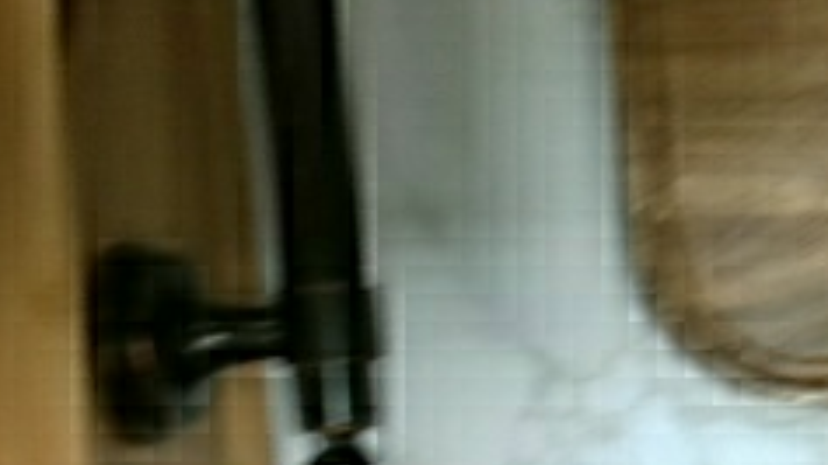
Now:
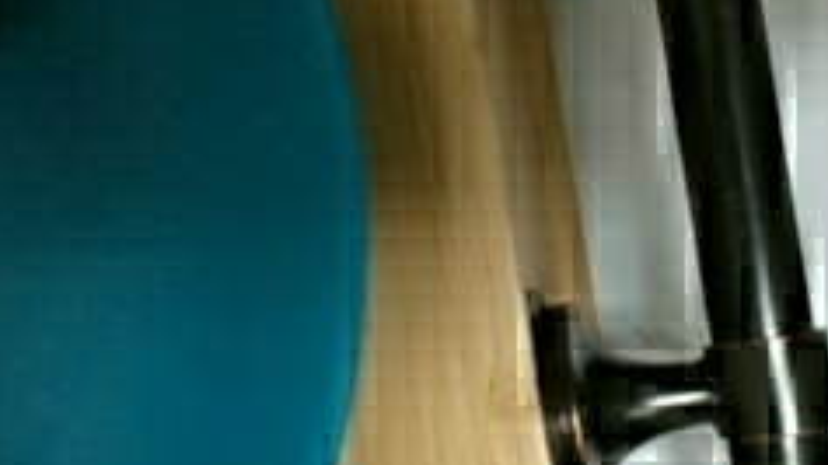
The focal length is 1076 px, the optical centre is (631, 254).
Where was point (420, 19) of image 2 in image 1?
[22, 15]
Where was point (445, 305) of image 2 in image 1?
[19, 227]
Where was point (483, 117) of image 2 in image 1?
[62, 90]
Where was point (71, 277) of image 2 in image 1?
out of view
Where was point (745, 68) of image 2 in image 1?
[325, 80]
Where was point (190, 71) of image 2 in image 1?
out of view
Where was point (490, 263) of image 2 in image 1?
[57, 198]
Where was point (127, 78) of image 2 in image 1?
out of view
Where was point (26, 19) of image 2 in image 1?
out of view
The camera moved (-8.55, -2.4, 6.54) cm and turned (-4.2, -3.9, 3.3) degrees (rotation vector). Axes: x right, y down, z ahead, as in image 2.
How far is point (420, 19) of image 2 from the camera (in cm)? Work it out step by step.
Match in image 1: (22, 15)
Lens distortion: small
Without the rotation = (22, 15) rotated by (4.2, 3.9, -3.3) degrees = (91, -26)
Parallax in x = 91 − 420 = -329 px
Pixels from centre = 91 − 631 = -540 px
Depth = (focal length × move right − pixels from centre × move ahead) / parallax = (1076 × (-8.55) − (-540) × 6.54) / (-329) = (-9199.8 − (-3531.6)) / (-329) = -5668.2 / (-329) = 17.2 cm
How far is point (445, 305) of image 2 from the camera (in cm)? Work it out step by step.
Match in image 1: (19, 227)
Lens distortion: small
Without the rotation = (19, 227) rotated by (4.2, 3.9, -3.3) degrees = (108, 182)
Parallax in x = 108 − 445 = -337 px
Pixels from centre = 108 − 631 = -523 px
Depth = (focal length × move right − pixels from centre × move ahead) / parallax = (1076 × (-8.55) − (-523) × 6.54) / (-337) = (-9199.8 − (-3420.42)) / (-337) = -5779.38 / (-337) = 17.1 cm
